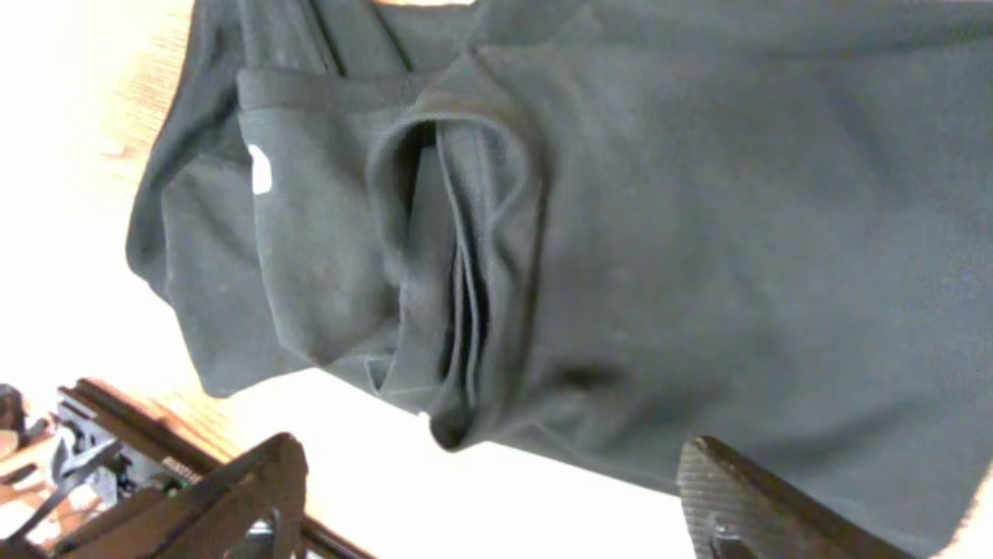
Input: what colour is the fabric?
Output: dark grey
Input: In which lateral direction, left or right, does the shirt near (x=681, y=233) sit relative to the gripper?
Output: Right.
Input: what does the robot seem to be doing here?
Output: it looks like it's handling or folding a piece of clothing on a table.
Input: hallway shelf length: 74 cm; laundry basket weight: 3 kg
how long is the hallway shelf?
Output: the hallway shelf is 74 cm long.
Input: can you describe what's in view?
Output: a crumpled dark garment is spread over a pale, wood-look surface, with part of it bunched up on the left. two dark gripper fingers poke in from the bottom edge. there's some blurry clutter in the bottom left corner.
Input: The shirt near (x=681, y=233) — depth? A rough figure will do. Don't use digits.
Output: Eight inches.
